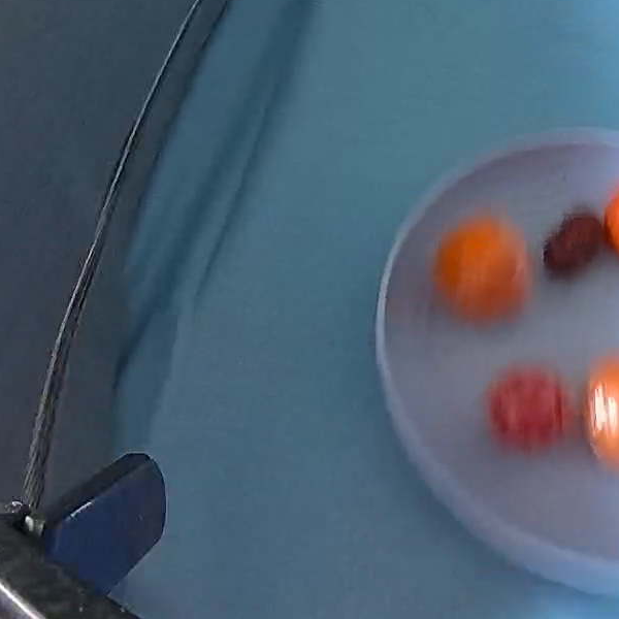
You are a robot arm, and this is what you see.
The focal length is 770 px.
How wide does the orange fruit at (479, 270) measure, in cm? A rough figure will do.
4
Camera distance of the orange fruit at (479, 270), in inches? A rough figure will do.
11
